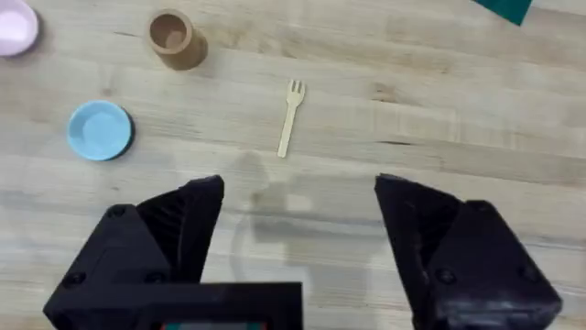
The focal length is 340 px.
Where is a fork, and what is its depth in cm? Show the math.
Location: (290, 117)
Edges: (282, 157), (298, 80)
Apparent span = sqrt((298 - 282)^2 + (157 - 80)^2) = 79 px
Actual span ≈ 11.2 cm
Distance from the camera = focal length * actual span / apparent span = 340 * 11.2 / 79 = 48.2 cm
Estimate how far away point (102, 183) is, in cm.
44.1
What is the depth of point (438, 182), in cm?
48.3
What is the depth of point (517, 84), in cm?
50.8
